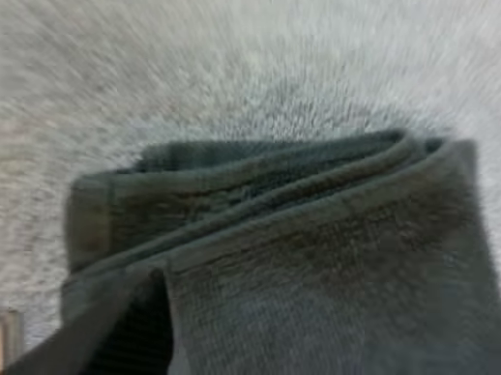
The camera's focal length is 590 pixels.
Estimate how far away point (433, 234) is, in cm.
19.8
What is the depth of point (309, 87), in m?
0.231
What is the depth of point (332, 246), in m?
0.200
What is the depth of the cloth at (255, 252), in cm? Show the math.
True size ≈ 14.5 cm
Edges: (69, 252), (488, 252)
Apparent size = 488 − 69 = 419 px
Depth = focal length × true size / apparent size = 590 × 14.5 / 419 = 20.4 cm
